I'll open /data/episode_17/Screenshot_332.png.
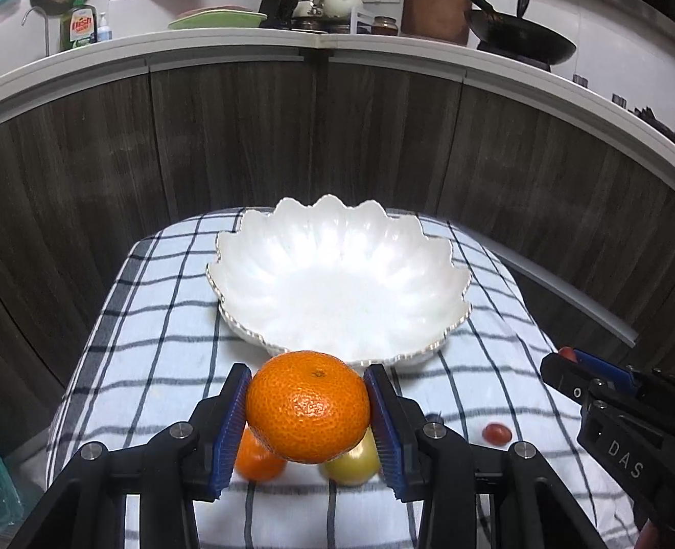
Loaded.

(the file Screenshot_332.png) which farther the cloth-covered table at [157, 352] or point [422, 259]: point [422, 259]
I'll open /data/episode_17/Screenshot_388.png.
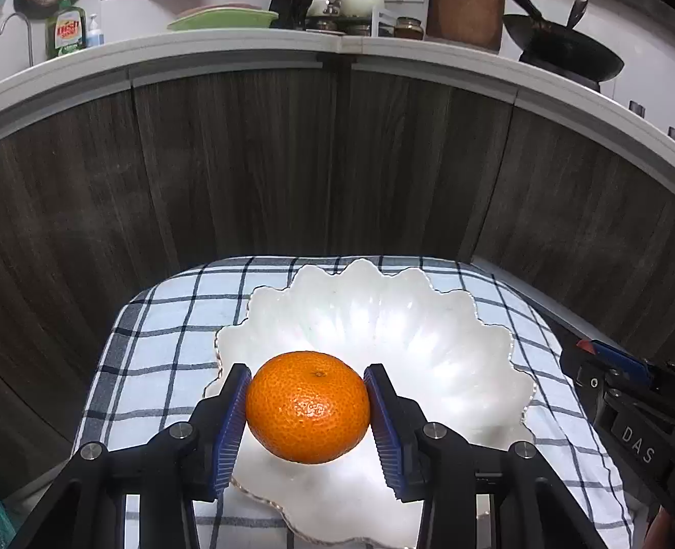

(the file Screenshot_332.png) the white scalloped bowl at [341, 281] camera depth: 395 mm
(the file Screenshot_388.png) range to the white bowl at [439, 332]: 328 mm
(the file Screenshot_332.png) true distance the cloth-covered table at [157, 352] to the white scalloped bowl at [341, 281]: 233 mm
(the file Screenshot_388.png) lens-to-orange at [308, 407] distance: 90 mm
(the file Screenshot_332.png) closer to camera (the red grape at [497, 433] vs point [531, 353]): the red grape at [497, 433]
